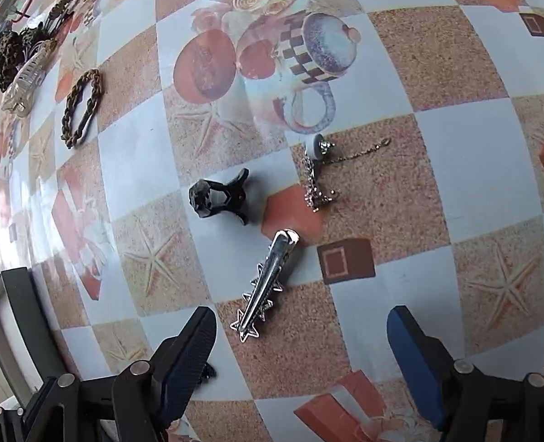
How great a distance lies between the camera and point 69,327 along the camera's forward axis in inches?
7.80

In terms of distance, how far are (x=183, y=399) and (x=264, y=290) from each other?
0.231 ft

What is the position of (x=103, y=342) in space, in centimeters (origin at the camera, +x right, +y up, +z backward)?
(-14.2, -9.6, -18.4)

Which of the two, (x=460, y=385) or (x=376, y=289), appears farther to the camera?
(x=376, y=289)

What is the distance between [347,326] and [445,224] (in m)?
0.07

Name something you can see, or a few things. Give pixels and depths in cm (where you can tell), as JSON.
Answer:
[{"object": "brown braided bracelet", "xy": [83, 108]}, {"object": "silver star hair clip", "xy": [265, 288], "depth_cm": 13.5}]

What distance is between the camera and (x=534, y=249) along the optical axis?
0.331 ft

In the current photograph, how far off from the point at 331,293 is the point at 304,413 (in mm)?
83

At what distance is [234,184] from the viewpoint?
0.421 ft

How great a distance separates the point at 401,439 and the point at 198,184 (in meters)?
0.20

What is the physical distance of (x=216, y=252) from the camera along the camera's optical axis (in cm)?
14.9

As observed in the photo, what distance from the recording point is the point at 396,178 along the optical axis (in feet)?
0.40

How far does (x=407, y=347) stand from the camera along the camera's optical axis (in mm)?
83

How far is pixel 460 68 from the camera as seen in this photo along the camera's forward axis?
108 millimetres

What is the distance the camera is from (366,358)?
0.13 meters

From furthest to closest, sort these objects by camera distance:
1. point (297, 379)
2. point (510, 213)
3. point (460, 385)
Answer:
1. point (297, 379)
2. point (510, 213)
3. point (460, 385)

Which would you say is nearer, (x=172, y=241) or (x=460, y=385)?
(x=460, y=385)

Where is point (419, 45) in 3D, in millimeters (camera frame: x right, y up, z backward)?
(76, 97, -114)
